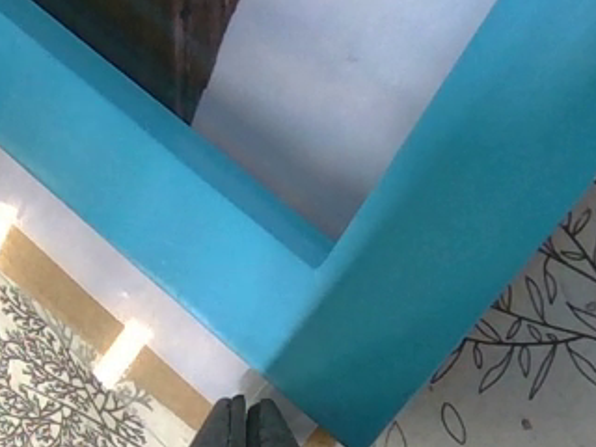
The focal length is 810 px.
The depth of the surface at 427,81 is twelve centimetres.
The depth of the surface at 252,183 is twelve centimetres.
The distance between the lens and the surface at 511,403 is thirteen centimetres.
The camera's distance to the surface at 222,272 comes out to twelve centimetres.
